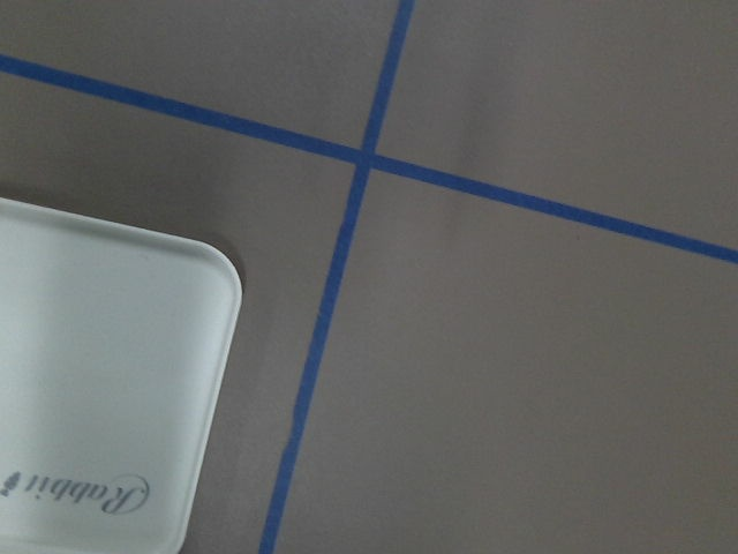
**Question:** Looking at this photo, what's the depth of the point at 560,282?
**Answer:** 37.9 cm

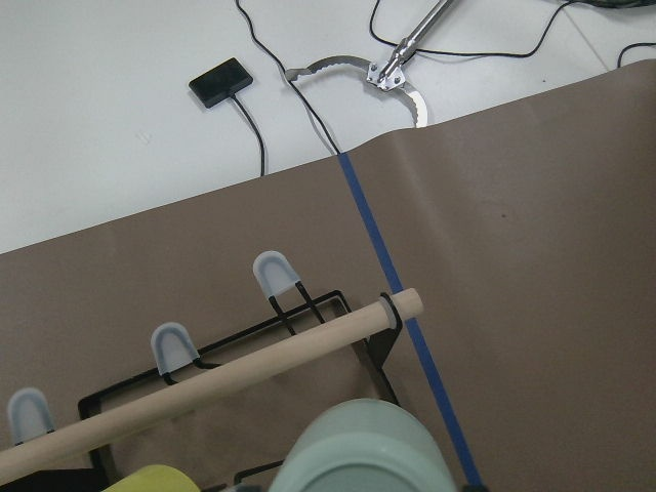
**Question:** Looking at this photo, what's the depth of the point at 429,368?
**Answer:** 39.1 cm

